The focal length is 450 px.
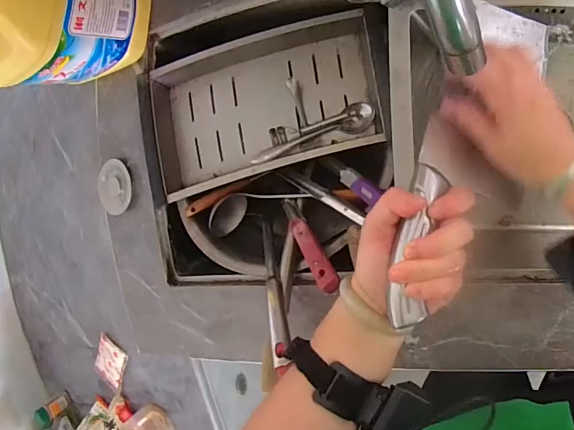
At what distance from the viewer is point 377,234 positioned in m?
0.320

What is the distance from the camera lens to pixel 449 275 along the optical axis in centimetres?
28.7

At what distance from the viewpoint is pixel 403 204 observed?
30.2 cm

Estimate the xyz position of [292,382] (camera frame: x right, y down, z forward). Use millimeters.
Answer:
(-1, 127, 332)

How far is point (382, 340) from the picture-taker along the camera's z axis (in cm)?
32.5

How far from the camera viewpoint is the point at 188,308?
68.6 cm

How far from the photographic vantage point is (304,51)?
0.656m

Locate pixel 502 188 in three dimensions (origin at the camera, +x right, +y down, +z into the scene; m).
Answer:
(0.171, -0.025, 0.332)

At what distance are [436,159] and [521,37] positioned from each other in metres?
0.164

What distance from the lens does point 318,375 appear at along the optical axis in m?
0.323

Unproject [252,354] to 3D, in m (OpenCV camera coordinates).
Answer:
(-0.060, 0.201, 0.654)

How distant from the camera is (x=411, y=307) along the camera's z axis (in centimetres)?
29.8

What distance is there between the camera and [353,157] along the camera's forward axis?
2.797 feet
